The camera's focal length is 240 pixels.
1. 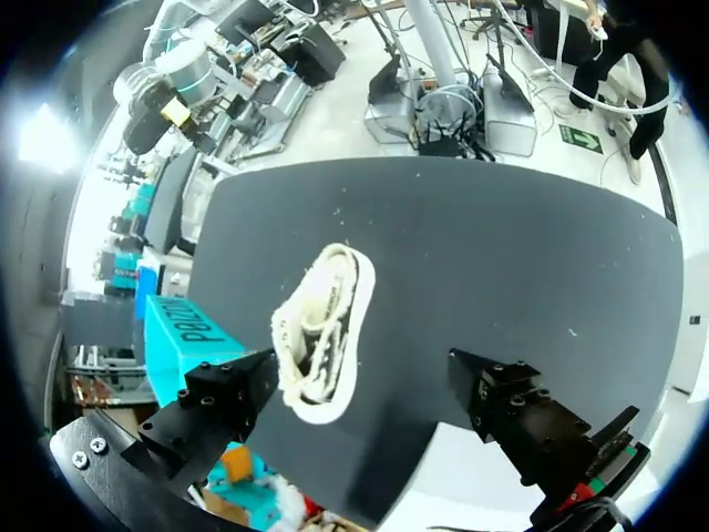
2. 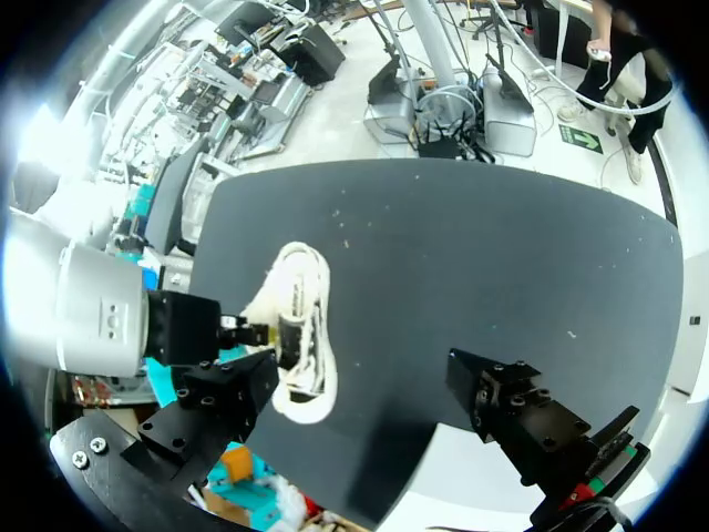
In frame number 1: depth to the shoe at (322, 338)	26.7 cm.
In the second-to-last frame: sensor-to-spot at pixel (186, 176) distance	95.0 cm.
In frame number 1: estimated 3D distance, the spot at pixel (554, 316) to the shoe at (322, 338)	28.5 cm.
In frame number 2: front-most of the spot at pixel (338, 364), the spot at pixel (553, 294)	The spot at pixel (553, 294).
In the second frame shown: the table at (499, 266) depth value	25.1 cm.
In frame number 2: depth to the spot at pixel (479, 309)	25.6 cm.
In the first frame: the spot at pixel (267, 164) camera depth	174.4 cm.
